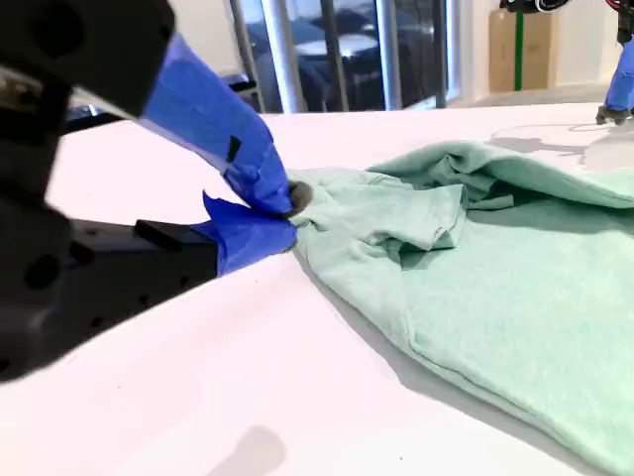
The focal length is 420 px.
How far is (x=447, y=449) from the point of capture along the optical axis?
0.143m
